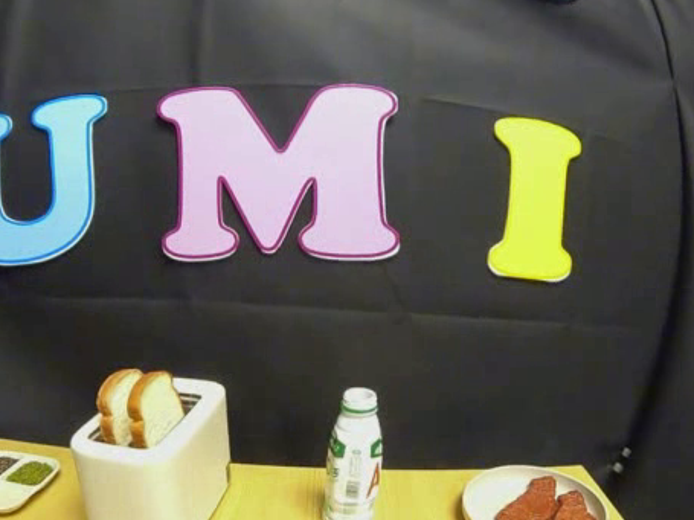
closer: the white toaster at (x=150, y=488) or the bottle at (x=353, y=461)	white toaster
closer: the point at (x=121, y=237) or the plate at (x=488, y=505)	plate at (x=488, y=505)
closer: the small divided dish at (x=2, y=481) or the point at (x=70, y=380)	small divided dish at (x=2, y=481)
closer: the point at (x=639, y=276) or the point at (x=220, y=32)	point at (x=220, y=32)
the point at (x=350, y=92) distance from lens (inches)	30
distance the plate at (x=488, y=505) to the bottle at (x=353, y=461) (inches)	9
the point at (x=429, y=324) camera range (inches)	32
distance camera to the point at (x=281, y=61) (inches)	29
